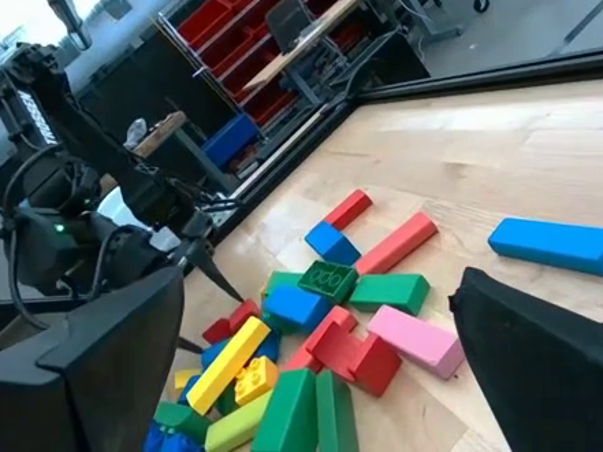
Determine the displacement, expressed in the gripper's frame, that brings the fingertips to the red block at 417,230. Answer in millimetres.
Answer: The hand-frame displacement from the fingertips to the red block at 417,230 is 104 mm to the right, 94 mm down and 248 mm forward.
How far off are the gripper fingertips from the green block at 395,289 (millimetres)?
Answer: That's about 239 mm.
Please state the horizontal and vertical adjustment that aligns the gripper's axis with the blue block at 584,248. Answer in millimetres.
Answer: The alignment correction needed for the blue block at 584,248 in the gripper's frame is 161 mm to the right and 53 mm down.
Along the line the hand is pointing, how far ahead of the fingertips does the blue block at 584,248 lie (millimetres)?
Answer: Around 130 mm to go.
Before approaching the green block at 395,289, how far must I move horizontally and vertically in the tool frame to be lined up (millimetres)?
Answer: Shift 75 mm to the right and 118 mm down.
